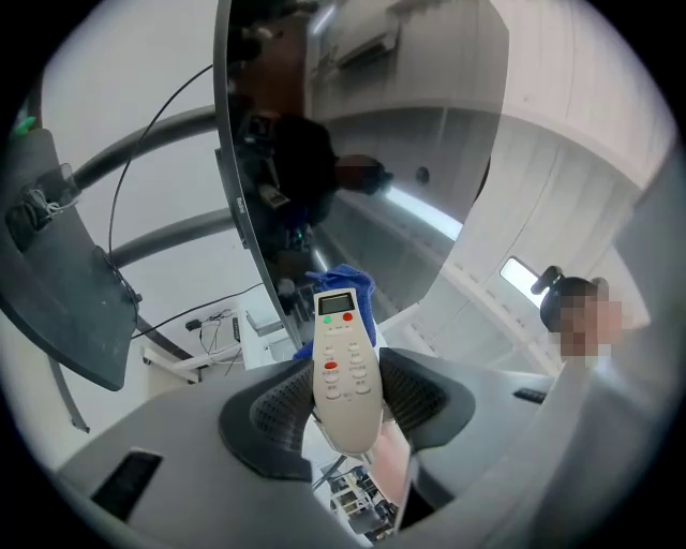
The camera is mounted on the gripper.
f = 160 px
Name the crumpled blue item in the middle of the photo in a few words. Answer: a blue cloth
Check if the remote control near (345, 366) is closer to camera than the spot at (296, 297). Return a boolean. Answer: true
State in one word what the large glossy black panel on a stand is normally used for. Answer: Viewing
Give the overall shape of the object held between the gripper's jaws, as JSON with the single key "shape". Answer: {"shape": "elongated with rounded ends"}
